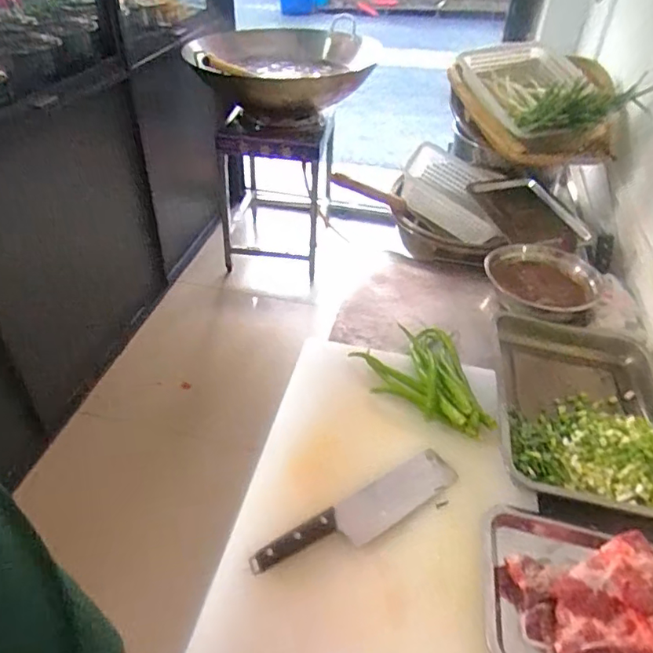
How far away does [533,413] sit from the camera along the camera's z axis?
34.70 inches

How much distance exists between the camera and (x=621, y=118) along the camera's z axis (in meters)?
1.271

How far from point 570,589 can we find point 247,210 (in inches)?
96.68

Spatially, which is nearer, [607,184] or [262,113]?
[607,184]

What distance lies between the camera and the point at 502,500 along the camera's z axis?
741 millimetres

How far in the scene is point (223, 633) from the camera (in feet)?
2.087

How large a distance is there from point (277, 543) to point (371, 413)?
0.893 feet

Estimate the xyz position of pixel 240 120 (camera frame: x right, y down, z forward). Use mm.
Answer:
(-340, -815, 2162)

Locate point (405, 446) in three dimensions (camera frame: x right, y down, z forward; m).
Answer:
(0.120, 0.182, 0.830)

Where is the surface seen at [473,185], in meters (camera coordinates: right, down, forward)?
(0.372, -0.357, 1.383)

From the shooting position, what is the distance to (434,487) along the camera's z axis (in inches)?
30.51

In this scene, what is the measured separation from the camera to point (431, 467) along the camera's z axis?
800 mm

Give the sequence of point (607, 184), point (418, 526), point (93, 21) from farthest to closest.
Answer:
point (93, 21) > point (607, 184) > point (418, 526)

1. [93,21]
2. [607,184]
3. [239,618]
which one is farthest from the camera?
[93,21]

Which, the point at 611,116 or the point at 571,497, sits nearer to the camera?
the point at 571,497

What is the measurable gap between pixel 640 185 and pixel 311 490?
40.42 inches

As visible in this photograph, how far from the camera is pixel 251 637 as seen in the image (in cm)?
64.1

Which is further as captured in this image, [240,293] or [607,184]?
[240,293]

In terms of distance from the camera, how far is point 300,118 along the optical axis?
2116 millimetres

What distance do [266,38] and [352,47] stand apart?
0.364 m

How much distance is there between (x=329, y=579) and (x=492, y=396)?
1.318ft

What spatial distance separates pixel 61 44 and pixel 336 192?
131.2 centimetres

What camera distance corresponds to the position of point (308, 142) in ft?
7.388
